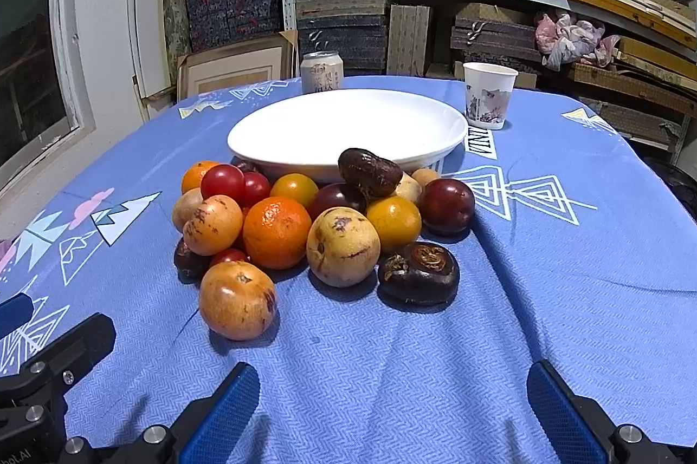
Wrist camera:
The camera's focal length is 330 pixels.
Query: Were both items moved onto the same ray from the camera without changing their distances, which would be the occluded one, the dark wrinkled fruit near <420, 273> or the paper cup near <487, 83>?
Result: the paper cup
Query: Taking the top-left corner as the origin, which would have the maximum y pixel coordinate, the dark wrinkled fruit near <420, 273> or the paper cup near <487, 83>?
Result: the dark wrinkled fruit
